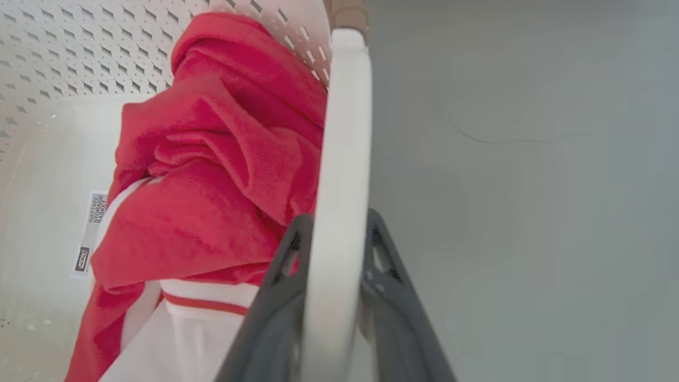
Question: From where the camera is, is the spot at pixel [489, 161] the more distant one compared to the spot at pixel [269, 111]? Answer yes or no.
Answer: yes

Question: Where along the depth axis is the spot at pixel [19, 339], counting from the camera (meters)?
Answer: ~0.224 m

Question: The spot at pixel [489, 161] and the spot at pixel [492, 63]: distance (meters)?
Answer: ~0.060 m

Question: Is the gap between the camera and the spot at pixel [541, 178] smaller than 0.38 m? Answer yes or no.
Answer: yes

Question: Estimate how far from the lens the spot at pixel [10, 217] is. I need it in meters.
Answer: ~0.240 m

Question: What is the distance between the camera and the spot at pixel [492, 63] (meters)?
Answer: ~0.231 m

